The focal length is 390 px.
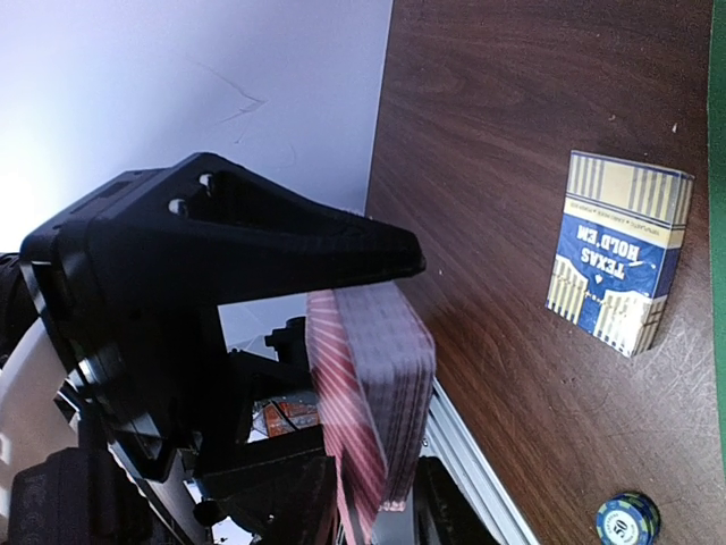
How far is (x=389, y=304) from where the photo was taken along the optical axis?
3.50 inches

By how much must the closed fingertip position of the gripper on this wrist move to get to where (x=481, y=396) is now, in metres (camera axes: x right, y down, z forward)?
(0.095, 0.054, 0.215)

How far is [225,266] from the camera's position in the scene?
0.081 metres

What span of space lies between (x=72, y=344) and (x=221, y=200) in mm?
62

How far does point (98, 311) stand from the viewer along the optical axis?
7.3cm

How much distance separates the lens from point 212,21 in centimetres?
37.6

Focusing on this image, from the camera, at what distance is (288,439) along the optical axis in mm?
125

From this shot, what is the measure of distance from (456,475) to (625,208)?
0.308m

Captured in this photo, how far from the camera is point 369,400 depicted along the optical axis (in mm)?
72

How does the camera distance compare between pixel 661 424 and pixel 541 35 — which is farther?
pixel 541 35

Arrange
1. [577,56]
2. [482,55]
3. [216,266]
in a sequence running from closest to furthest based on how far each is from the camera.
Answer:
[216,266] < [577,56] < [482,55]

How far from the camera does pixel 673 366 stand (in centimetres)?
14.5

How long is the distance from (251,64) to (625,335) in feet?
1.577

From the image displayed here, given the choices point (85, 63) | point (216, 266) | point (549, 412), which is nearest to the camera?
point (216, 266)

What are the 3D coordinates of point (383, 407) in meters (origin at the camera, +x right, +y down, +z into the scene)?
(0.003, 0.027, 0.074)

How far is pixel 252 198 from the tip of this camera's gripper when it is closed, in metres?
0.088

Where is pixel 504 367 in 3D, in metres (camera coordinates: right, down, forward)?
(0.104, 0.075, 0.277)

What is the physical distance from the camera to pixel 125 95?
15.44 inches

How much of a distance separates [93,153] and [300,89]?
11.82 inches

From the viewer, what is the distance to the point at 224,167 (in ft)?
0.368

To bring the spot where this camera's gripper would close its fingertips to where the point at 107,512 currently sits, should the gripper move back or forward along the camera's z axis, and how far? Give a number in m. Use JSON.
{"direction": "back", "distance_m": 0.040}

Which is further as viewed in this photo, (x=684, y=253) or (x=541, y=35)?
(x=541, y=35)

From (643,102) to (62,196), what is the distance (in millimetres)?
652

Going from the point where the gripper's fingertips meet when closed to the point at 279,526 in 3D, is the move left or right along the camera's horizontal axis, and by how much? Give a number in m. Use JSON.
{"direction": "left", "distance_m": 0.019}

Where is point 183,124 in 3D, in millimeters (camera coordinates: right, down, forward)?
(-245, -191, 443)

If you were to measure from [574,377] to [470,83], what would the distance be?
0.234m

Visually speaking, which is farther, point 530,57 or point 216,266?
point 530,57
